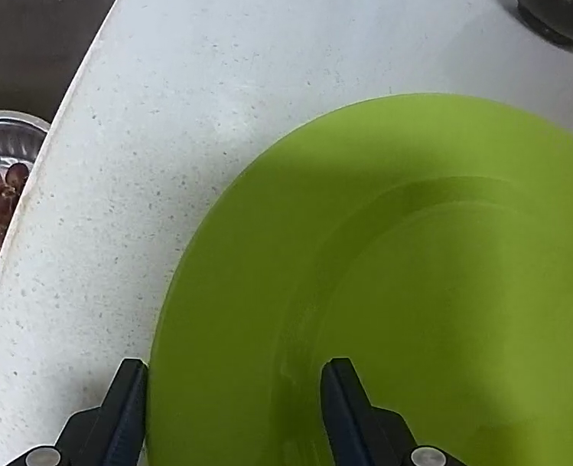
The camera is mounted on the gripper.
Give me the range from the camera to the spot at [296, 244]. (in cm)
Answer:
13.9 cm
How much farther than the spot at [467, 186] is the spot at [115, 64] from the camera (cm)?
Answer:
3.7 cm
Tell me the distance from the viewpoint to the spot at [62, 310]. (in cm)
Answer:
14.6 cm
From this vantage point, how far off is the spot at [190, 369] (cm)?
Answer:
11.2 cm
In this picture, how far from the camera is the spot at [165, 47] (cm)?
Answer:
21.3 cm
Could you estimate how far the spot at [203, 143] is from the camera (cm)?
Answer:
18.6 cm
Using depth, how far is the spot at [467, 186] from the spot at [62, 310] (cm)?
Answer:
15.2 cm
